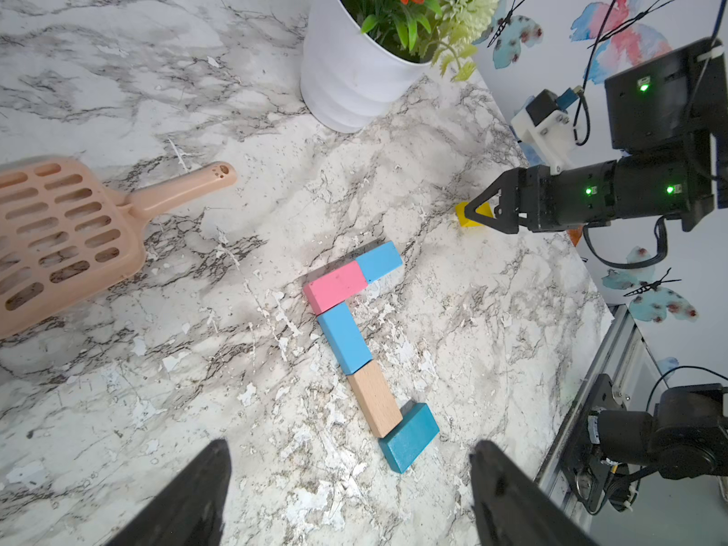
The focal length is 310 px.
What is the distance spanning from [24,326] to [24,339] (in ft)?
0.04

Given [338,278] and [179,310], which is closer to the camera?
[179,310]

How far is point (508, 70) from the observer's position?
65.6 centimetres

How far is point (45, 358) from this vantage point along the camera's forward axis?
0.605 ft

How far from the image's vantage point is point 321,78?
1.032 ft

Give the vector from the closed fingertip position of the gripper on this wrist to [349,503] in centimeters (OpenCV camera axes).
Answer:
(-0.8, 13.2, 16.4)

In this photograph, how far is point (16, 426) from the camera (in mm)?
170

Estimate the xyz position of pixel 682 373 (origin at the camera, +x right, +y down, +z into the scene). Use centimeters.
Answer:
(63.9, 18.9, 64.6)

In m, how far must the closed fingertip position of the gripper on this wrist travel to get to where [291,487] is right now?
0.19

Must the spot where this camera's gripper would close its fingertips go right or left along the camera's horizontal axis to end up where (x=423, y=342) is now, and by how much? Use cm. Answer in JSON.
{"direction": "right", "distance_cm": 7.2}

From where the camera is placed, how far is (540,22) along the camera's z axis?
59.7 cm

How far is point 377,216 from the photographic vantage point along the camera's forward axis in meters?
0.37

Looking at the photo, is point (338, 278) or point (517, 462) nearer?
point (338, 278)

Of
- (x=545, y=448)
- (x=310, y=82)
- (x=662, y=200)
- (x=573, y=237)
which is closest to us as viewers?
(x=662, y=200)

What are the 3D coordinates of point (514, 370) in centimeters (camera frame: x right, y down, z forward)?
(20.1, 12.2, 42.0)

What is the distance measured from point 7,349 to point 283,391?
17.8 centimetres

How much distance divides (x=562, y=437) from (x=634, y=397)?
0.836 ft

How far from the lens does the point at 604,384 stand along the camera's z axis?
50.7 cm

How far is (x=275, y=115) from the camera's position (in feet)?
1.09

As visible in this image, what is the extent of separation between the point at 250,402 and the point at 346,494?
0.367 ft

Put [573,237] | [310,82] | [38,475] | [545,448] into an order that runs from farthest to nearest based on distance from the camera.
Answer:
[573,237]
[545,448]
[310,82]
[38,475]

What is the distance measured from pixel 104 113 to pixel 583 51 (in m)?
0.73

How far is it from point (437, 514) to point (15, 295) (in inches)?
14.55

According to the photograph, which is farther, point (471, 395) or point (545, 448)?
point (545, 448)

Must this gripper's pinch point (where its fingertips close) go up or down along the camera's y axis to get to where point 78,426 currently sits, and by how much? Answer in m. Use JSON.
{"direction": "down", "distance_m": 0.039}

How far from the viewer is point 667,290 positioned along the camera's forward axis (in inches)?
24.13

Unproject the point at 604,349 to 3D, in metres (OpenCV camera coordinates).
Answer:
(0.425, 0.127, 0.565)
